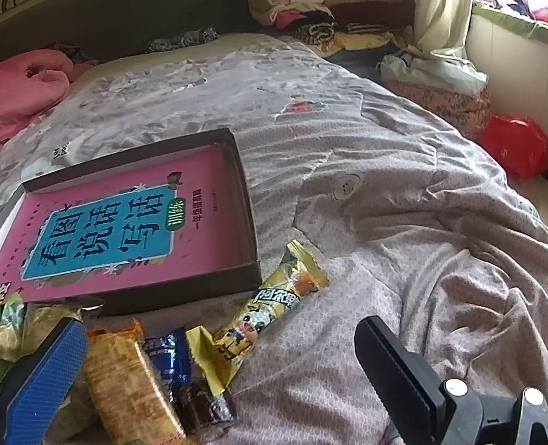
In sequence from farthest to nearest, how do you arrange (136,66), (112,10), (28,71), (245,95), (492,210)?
(112,10) → (136,66) → (28,71) → (245,95) → (492,210)

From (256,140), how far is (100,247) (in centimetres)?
23.2

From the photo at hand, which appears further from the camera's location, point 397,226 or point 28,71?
point 28,71

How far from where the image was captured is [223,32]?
1754mm

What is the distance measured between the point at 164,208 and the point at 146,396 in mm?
206

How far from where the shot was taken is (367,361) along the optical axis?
10.0cm

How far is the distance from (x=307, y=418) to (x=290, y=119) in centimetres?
40.4

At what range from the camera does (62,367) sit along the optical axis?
8.0 centimetres

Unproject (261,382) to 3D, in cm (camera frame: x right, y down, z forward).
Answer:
(-0.5, 9.2, 17.2)

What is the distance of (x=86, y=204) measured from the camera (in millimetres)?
336

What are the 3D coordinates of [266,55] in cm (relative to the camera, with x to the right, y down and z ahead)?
(-0.7, -51.9, 91.1)

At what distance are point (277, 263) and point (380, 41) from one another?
1.68 metres

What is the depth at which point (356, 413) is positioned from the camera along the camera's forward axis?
0.504ft

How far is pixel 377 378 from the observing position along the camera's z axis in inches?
3.64

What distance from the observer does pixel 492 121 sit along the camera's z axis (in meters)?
1.14

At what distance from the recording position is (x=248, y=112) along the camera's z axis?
0.51m

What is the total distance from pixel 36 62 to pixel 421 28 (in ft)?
5.96

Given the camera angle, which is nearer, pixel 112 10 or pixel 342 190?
pixel 342 190

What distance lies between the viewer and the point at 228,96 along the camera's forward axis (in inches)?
24.65

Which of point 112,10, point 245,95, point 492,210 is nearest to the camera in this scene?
point 492,210

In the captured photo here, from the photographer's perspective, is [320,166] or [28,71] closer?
[320,166]

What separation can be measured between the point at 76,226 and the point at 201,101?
16.11 inches

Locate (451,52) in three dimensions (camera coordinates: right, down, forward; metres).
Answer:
(0.842, -0.759, 1.169)
